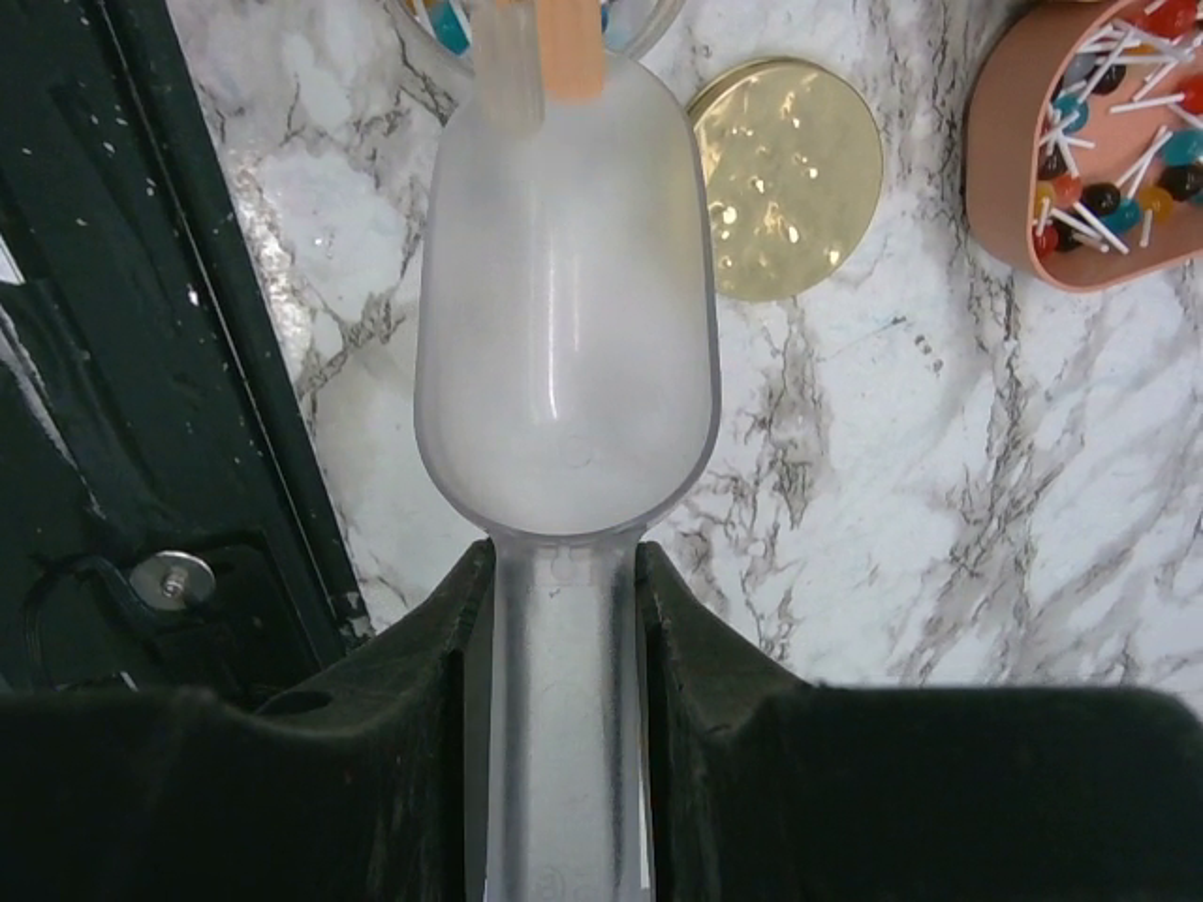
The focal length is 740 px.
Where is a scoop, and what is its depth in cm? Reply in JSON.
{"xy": [566, 412], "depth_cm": 12.5}
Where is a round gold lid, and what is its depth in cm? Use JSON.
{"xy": [786, 132], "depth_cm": 25.5}
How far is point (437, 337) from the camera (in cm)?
13.1
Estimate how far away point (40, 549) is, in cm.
27.5
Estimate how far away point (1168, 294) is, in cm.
34.9
